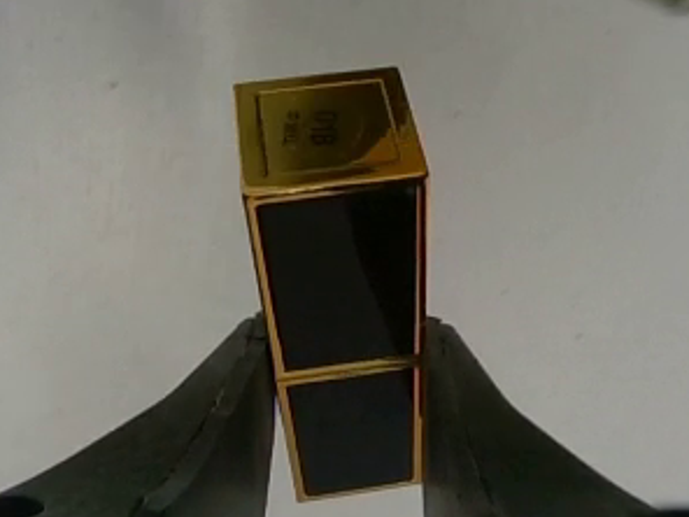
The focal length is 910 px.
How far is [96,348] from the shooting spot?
311 mm

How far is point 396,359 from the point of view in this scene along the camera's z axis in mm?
131

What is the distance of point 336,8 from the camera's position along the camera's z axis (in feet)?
0.948

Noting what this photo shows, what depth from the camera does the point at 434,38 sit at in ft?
0.997

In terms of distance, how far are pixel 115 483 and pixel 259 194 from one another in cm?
3.7

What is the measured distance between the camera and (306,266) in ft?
0.371

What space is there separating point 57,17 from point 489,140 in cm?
15.2

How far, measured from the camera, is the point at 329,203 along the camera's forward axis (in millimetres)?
107

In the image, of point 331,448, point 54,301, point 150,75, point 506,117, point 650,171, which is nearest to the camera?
point 331,448

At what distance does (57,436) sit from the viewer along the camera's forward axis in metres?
0.320

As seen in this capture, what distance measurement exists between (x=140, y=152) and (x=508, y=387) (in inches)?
7.16

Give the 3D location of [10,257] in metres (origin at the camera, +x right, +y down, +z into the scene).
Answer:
(-0.104, -0.001, 0.289)

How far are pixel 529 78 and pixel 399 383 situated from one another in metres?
0.212

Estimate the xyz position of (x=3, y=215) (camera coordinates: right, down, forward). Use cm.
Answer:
(-10.4, -1.3, 28.3)

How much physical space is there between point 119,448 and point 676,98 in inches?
12.06

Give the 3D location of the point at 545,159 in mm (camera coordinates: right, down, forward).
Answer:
(75, -37, 338)

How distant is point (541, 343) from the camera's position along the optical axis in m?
0.374

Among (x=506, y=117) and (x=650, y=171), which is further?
(x=650, y=171)

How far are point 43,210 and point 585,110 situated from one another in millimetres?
193

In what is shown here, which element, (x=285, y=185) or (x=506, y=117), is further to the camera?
(x=506, y=117)

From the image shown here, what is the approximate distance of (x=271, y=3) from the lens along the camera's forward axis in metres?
0.282

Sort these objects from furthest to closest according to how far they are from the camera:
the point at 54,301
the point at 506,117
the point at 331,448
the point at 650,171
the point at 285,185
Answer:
the point at 650,171, the point at 506,117, the point at 54,301, the point at 331,448, the point at 285,185

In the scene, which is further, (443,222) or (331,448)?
(443,222)
